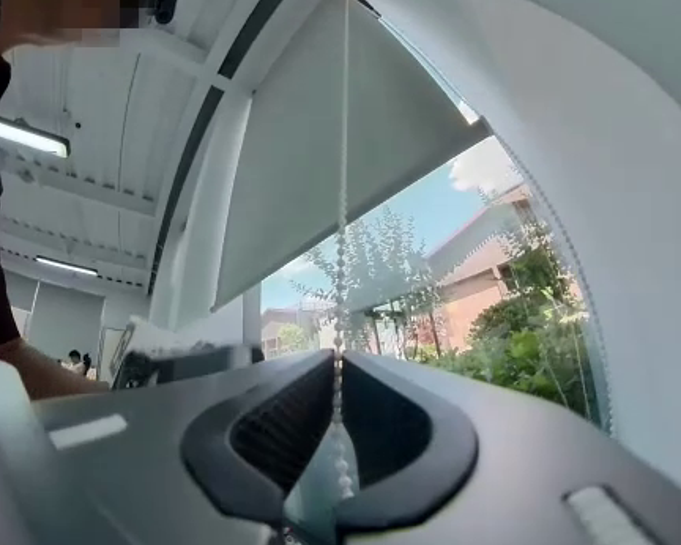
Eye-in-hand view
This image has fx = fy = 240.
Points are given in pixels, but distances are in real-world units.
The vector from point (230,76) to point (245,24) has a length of 34 centimetres.
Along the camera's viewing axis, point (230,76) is 113 centimetres out.
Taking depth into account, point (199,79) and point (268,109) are 87 centimetres apart.
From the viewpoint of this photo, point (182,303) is 62 centimetres away.
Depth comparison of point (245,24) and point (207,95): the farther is point (207,95).
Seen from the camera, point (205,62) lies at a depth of 97 centimetres.
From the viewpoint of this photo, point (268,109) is 76 centimetres away.
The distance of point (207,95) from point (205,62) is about 27 centimetres.
